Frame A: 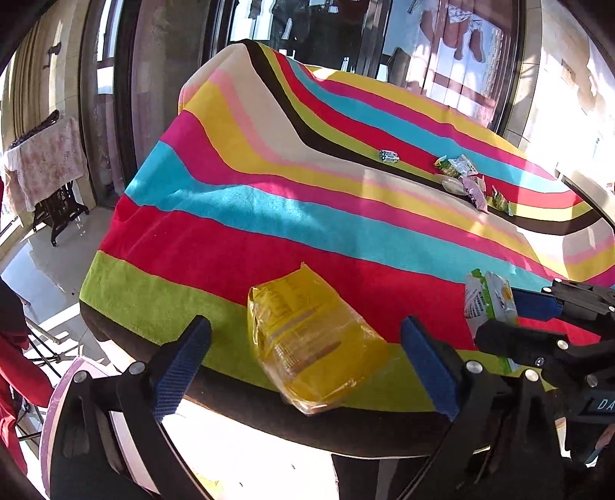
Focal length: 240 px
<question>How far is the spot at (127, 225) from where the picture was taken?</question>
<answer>roughly 0.159 m</answer>
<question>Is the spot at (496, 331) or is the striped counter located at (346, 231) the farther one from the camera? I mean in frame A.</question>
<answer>the striped counter located at (346, 231)</answer>
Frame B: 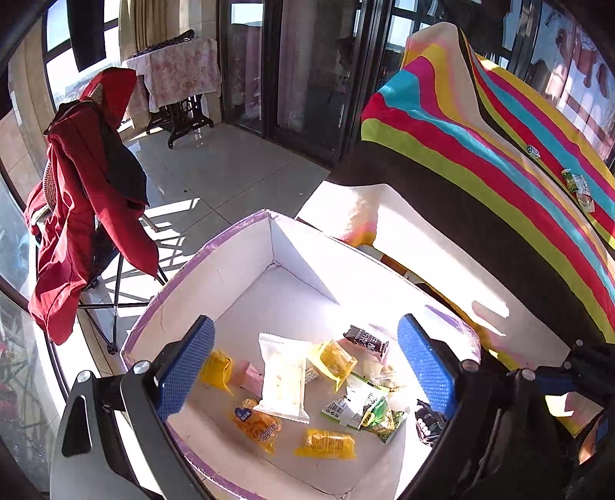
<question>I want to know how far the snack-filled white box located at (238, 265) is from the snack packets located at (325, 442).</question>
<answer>roughly 0.249 m</answer>
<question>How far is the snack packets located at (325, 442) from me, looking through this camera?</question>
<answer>roughly 0.206 m</answer>
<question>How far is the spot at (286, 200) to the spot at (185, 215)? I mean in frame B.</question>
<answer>roughly 0.513 m</answer>
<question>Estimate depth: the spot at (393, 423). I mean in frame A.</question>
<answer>roughly 0.091 m</answer>
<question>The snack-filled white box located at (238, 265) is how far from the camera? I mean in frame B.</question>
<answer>roughly 0.305 m</answer>
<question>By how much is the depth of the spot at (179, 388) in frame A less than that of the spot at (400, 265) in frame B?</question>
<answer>0.216 m</answer>
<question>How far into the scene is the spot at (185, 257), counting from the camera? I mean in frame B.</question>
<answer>roughly 0.911 m</answer>
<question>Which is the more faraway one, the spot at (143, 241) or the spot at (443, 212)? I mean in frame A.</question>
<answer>the spot at (443, 212)</answer>
